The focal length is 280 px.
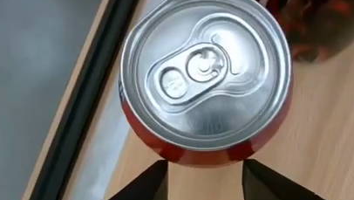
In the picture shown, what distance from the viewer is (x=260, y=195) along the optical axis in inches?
3.25

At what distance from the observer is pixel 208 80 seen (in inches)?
3.26

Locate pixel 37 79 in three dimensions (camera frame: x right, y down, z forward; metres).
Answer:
(-0.604, -0.085, 1.222)

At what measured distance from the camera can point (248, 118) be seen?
0.080 meters

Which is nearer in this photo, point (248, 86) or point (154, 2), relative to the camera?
point (248, 86)

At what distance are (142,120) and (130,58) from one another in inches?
0.78

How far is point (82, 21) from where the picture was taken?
1253mm

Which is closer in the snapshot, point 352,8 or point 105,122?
point 352,8

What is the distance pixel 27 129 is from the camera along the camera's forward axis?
3.888ft

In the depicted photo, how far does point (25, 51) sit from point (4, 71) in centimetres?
12.3

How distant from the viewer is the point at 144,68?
0.087m

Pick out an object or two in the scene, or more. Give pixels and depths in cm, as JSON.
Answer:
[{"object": "red Fanta can", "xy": [206, 72], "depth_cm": 8.3}]

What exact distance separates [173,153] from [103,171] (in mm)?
178

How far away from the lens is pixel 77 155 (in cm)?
24.9

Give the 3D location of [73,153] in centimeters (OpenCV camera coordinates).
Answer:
(-9.1, 4.7, 24.4)

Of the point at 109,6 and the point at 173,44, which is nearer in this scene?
the point at 173,44

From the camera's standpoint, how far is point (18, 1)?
1315 millimetres

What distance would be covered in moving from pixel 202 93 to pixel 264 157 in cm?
13.1
